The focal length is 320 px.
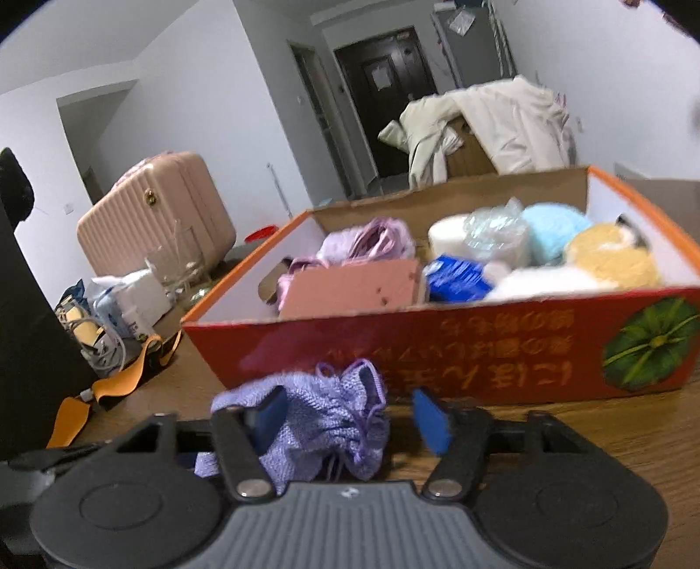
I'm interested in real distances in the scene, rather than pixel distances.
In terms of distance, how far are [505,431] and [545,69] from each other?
2.251 m

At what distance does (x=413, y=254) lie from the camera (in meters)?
0.305

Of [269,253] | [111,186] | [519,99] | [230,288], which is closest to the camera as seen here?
[230,288]

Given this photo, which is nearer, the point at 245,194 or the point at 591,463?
the point at 591,463

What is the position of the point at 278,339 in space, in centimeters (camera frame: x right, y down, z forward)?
(-4.0, 1.3, 17.4)

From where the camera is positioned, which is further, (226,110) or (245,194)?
(245,194)

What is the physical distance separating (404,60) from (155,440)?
4.782 meters

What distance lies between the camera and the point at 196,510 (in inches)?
1.82

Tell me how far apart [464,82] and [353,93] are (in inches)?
88.39

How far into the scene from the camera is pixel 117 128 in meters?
2.486

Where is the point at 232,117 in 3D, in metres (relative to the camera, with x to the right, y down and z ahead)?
(-1.025, -1.719, 2.295)

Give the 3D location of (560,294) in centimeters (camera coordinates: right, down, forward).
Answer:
(8.3, -0.9, 11.0)

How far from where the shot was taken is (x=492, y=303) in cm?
12.0

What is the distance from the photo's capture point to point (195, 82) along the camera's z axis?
211.2cm

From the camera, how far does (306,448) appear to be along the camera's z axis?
0.127 metres

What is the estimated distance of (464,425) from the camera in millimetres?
84

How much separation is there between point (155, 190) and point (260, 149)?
2398mm

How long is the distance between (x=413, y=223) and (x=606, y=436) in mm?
280

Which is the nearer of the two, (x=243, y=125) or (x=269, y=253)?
(x=269, y=253)

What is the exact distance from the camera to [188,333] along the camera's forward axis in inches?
8.27

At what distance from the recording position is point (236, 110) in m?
2.254

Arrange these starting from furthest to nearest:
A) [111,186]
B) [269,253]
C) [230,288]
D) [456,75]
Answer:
[111,186]
[456,75]
[269,253]
[230,288]

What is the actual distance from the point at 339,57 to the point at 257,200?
2.721m
